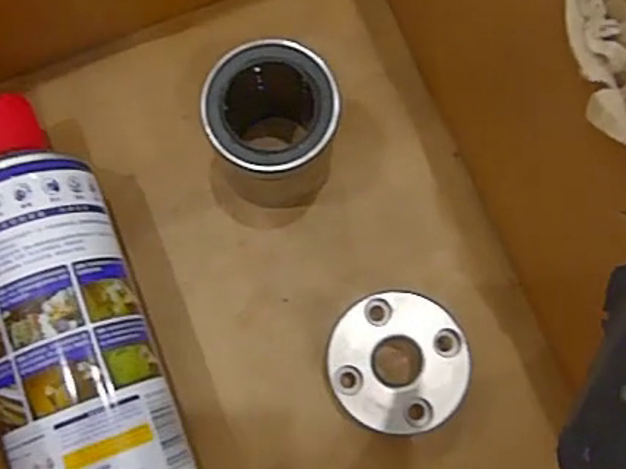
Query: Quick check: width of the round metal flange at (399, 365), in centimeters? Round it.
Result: 6 cm wide.
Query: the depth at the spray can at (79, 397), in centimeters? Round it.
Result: 25 cm, roughly.
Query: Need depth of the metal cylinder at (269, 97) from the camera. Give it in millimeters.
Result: Roughly 290 mm.
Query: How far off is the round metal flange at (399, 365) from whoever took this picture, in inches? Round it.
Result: 12 in, roughly.
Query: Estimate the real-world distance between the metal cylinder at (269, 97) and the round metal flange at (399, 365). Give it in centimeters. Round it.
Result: Looks like 12 cm.
